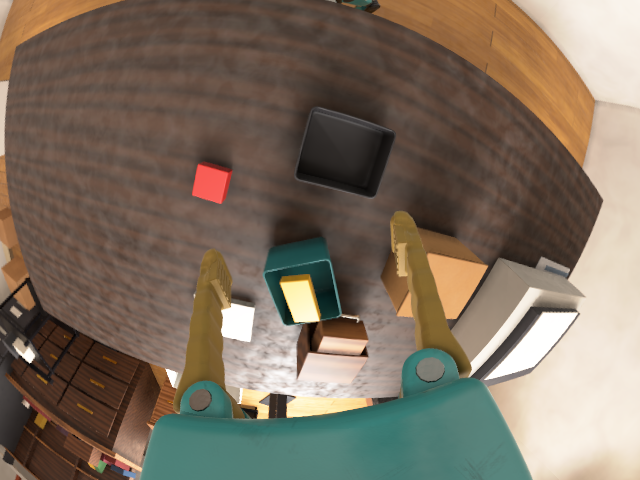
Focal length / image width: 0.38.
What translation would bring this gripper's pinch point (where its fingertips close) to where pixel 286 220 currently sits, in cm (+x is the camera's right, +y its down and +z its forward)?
(-5.5, -4.4, 28.3)

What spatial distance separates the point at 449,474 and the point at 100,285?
0.832m

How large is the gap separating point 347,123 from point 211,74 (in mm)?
261

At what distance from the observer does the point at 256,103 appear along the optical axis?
0.359 m

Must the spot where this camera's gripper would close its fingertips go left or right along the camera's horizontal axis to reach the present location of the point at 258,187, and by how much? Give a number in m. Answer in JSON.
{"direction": "left", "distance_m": 0.103}

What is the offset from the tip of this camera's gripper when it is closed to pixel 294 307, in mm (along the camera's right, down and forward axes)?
(-37, 115, 246)

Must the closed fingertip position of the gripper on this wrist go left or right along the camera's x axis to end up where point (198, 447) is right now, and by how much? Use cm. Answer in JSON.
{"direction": "left", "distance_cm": 2.1}

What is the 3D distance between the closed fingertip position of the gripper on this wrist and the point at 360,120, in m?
0.254

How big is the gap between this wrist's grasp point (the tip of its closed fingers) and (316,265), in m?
0.332

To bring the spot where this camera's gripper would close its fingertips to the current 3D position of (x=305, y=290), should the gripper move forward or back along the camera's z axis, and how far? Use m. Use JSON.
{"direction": "forward", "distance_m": 0.224}

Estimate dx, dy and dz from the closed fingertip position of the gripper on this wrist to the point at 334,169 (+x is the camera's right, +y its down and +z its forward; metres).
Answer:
(0.036, -0.133, 0.243)

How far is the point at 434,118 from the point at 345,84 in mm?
181

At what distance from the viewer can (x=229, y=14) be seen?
0.894 ft

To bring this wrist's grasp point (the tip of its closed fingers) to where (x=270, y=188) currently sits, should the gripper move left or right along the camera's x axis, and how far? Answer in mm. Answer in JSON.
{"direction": "left", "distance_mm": 81}

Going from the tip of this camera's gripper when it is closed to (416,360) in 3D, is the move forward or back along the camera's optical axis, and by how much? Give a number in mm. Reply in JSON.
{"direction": "back", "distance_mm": 111}

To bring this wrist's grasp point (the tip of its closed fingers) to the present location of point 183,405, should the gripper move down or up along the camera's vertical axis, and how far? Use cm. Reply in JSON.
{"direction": "down", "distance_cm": 5.1}

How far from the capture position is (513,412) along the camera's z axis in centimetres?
135.2

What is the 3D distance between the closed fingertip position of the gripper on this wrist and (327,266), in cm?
33.6

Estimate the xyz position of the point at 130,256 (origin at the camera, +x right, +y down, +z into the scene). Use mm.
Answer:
(-468, 41, 466)

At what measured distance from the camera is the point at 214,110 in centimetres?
35.5
